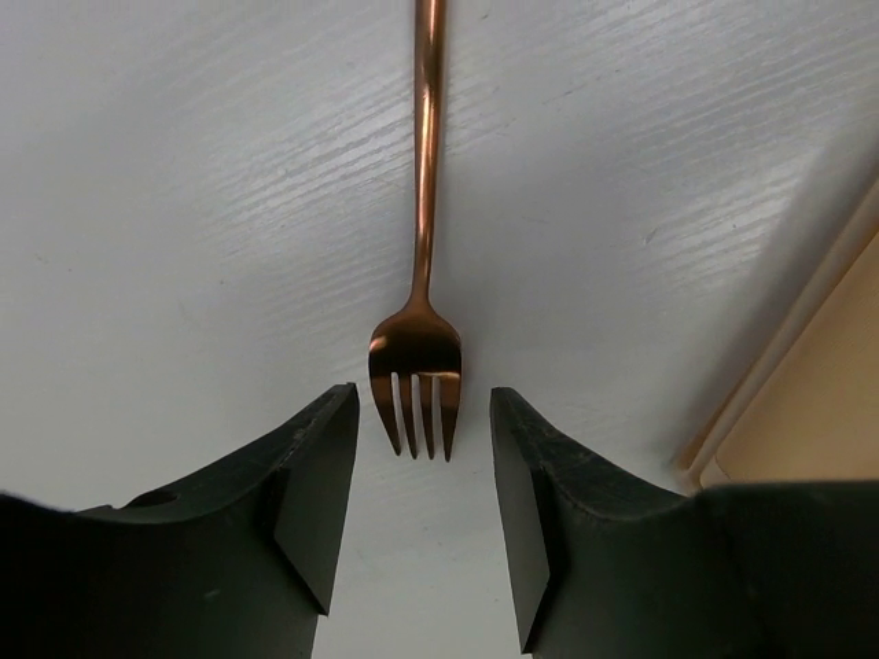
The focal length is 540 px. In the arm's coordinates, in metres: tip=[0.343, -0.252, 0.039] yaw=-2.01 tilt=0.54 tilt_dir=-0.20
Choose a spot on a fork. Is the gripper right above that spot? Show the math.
Fork: pixel (414, 346)
Going straight down, the gripper lands at: (428, 380)
Gap right in the image ≈ -0.004 m
Gap up in the image ≈ 0.010 m
Image right, in the arm's axes = (cos(yaw), sin(yaw)) = (cos(-2.01), sin(-2.01)) = (-0.425, -0.905)
Image up, in the arm's axes = (-sin(yaw), cos(yaw)) = (0.905, -0.425)
Move = gap right × image right + gap up × image up = -0.004 × (-0.425, -0.905) + 0.010 × (0.905, -0.425) = (0.011, -0.001) m
New position = tip + move = (0.343, -0.252) + (0.011, -0.001) = (0.354, -0.253) m
Distance to move = √(0.011² + (-0.001)²) = 0.011 m
Lined up (within 0.02 m)? 0.011 < 0.02, so yes
